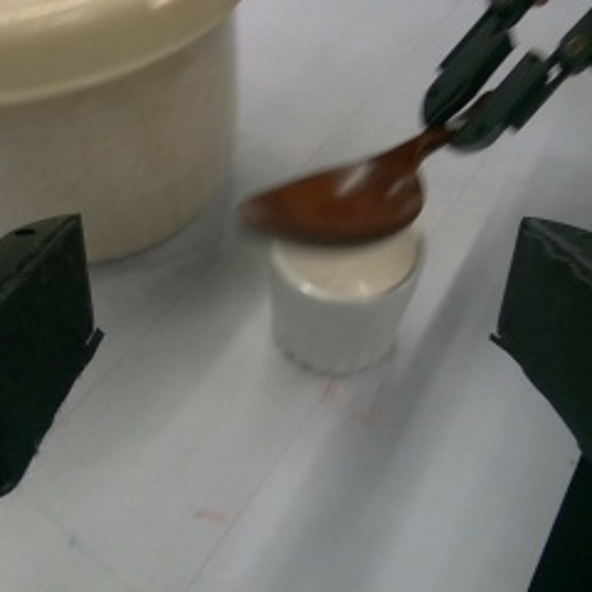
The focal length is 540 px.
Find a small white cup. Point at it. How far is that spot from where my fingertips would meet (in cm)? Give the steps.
Where the fingertips would meet: pixel (285, 273), depth ≈ 10.8 cm
Small white cup: pixel (344, 287), depth ≈ 21.0 cm
Forward = object depth - fingertip depth = 21.0 - 10.8 = 10.2 cm
Right of the fingertips ≈ 2.7 cm
Down from the fingertips ≈ 0.1 cm
Total distance = √(forward² + right² + down²) = √(10.2² + 2.7² + 0.1²) = 10.6 cm
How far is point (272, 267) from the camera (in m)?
0.219
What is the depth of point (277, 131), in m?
0.360
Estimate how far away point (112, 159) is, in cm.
22.4
